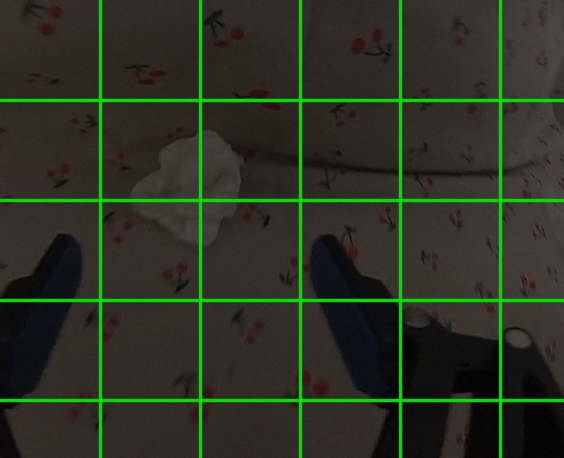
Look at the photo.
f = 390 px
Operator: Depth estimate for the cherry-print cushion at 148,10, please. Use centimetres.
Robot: 9.1 centimeters
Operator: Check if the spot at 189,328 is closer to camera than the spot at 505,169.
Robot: yes
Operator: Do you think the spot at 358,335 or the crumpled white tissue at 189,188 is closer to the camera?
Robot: the spot at 358,335
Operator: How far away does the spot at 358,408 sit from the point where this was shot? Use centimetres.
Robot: 14.4 centimeters
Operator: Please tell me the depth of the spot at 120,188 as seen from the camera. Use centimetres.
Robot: 15.4 centimeters
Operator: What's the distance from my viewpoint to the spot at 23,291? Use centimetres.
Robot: 7.4 centimeters
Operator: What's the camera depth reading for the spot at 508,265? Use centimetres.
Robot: 20.6 centimeters
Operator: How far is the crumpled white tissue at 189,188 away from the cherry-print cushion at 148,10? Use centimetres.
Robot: 6.8 centimeters
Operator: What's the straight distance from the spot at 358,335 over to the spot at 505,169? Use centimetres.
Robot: 20.5 centimeters
